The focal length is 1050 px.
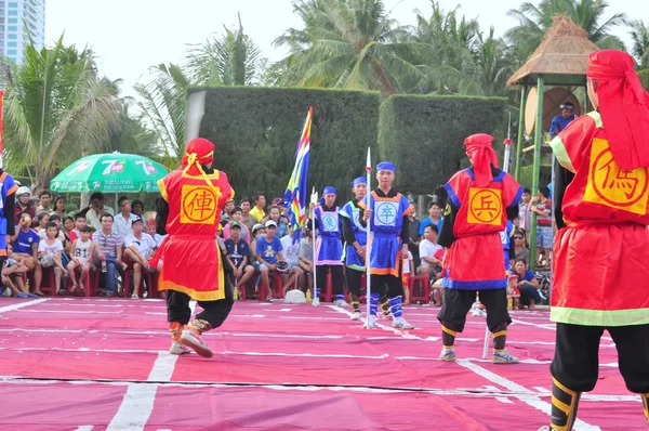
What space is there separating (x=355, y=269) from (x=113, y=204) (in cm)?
2276

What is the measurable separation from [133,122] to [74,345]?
3998cm

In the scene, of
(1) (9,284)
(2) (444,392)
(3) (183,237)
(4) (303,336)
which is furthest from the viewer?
(1) (9,284)

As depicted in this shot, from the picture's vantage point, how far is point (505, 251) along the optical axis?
13164mm

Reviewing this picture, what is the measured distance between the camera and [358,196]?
13070 mm

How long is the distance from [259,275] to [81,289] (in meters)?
3.07

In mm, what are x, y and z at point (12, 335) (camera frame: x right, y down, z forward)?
(-2941, 1126, 9906)

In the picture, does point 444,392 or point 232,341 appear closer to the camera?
point 444,392

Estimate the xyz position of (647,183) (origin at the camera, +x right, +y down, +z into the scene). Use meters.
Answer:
(1.48, -0.15, 4.82)

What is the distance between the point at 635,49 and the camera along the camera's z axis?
49938mm

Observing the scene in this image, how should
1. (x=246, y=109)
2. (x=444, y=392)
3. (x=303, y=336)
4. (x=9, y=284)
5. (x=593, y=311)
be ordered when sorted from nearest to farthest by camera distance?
1. (x=593, y=311)
2. (x=444, y=392)
3. (x=303, y=336)
4. (x=9, y=284)
5. (x=246, y=109)

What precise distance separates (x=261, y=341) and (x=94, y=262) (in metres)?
8.66

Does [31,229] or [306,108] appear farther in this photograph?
[306,108]

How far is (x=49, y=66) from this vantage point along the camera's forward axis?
2884 cm

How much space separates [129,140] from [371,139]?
67.8 ft

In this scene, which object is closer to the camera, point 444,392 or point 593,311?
point 593,311

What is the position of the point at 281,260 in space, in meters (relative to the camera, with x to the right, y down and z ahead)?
(-0.75, 0.79, 18.55)

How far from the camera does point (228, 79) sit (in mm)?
37938

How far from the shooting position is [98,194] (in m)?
20.1

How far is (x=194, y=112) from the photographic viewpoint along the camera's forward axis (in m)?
29.0

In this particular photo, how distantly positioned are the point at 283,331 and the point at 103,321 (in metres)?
2.22

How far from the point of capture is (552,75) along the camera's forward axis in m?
19.3

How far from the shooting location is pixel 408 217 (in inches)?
473
